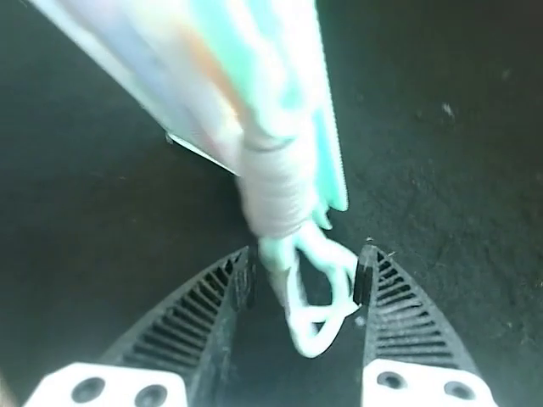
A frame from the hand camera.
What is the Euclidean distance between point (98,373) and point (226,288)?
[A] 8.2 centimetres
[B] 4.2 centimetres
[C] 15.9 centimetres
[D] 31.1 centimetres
[B]
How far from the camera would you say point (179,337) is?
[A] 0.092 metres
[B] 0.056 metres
[A]
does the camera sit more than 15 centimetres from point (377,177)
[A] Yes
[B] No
[A]
